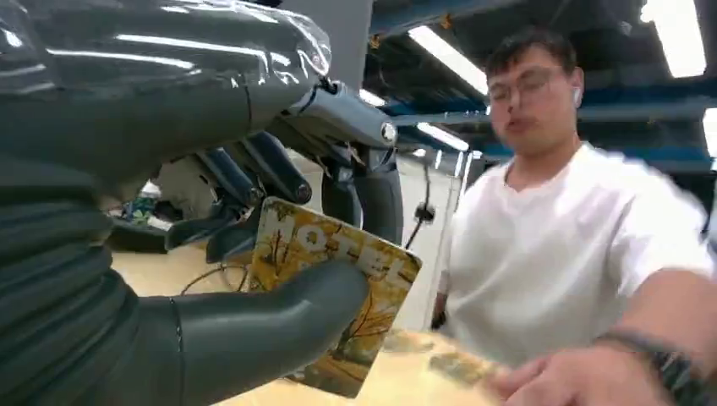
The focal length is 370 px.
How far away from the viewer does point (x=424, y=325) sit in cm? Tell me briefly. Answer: 58.9 cm, roughly.
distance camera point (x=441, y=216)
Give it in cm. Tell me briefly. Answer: Close to 58.7 cm.
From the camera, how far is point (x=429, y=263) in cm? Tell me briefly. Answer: Somewhere near 58.6 cm.
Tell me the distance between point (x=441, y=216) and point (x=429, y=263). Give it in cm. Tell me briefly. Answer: Around 7.8 cm, point to point.
